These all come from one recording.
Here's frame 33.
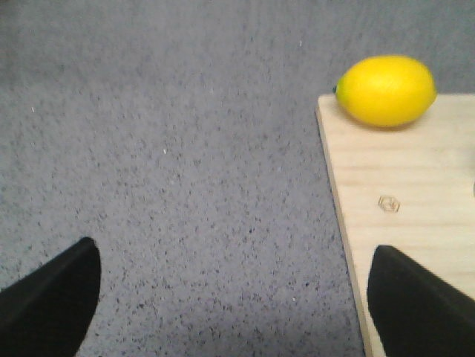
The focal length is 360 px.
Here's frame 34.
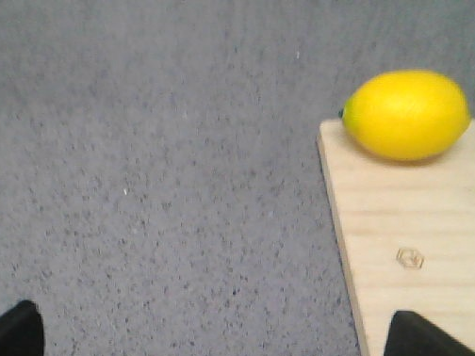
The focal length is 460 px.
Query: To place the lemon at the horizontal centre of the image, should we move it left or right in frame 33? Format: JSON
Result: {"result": "left"}
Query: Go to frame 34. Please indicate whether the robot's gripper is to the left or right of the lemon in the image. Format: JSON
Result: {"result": "left"}
